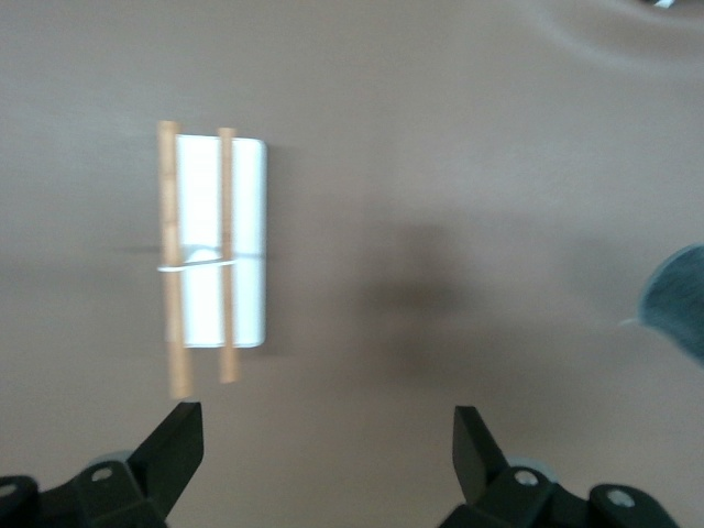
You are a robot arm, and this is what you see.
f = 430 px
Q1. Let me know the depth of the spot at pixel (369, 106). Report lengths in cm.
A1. approximately 48.5 cm

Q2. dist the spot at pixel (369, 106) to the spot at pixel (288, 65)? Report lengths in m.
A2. approximately 0.098 m

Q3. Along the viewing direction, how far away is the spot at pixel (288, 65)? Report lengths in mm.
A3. approximately 464 mm

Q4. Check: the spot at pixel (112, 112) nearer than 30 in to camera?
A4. yes

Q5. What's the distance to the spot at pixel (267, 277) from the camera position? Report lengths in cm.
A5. approximately 50.5 cm

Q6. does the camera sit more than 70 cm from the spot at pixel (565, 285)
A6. no

